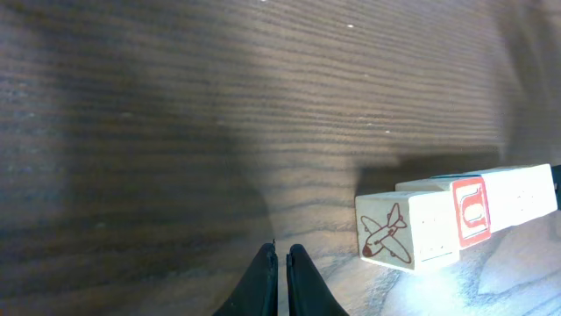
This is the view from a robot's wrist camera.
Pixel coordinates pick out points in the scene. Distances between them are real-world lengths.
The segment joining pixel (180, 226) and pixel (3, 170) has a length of 4.8 centimeters.
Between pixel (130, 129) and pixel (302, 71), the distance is 7.6 centimeters.
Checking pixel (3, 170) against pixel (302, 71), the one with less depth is pixel (3, 170).
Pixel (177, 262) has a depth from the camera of 9.3 centimeters.
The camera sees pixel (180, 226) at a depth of 9.5 centimeters.
